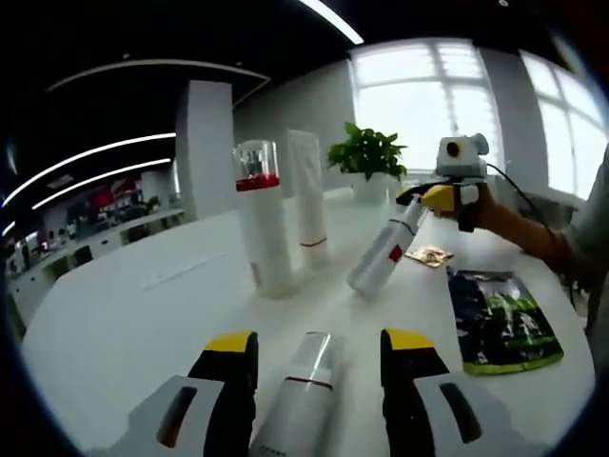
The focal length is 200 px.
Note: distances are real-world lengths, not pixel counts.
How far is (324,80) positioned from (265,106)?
1.253 meters

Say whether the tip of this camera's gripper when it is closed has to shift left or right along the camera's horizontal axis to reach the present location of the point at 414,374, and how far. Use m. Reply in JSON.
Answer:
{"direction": "right", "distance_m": 0.044}

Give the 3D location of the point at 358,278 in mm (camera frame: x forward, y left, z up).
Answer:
(190, -43, -36)

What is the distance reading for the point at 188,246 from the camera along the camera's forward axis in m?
0.448

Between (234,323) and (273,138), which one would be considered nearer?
(234,323)

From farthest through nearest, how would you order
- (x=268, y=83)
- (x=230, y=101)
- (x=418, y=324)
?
(x=268, y=83)
(x=230, y=101)
(x=418, y=324)

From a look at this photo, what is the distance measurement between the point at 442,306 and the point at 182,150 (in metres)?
3.185

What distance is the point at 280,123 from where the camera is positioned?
2.850m

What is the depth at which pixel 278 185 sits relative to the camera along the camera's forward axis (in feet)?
0.648

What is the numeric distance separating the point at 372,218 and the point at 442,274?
33.3cm

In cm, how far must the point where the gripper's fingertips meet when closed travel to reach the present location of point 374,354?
5.9

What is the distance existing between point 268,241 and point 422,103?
96.77 inches

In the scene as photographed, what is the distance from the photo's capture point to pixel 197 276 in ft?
0.922

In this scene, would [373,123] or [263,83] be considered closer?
[373,123]

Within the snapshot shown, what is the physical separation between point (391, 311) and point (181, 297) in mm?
256

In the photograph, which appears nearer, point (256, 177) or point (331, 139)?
point (256, 177)

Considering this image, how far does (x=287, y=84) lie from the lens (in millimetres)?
2519

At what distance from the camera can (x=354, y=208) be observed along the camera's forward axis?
2.321 feet

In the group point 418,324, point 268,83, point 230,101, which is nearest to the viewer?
point 418,324

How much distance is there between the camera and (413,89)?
161.6 centimetres

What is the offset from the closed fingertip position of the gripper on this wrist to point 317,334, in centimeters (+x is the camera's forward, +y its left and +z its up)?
(0.1, -0.5, -1.3)

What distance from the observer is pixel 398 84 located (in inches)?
66.53

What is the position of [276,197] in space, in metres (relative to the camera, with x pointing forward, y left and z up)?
(0.196, 0.037, 0.043)

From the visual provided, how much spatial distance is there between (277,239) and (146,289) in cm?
25.0

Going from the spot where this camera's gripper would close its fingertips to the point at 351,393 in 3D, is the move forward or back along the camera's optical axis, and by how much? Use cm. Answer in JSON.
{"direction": "back", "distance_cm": 2.5}

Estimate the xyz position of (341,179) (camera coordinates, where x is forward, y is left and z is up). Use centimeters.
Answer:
(256.3, -36.3, 80.7)

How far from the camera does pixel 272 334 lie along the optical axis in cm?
16.1
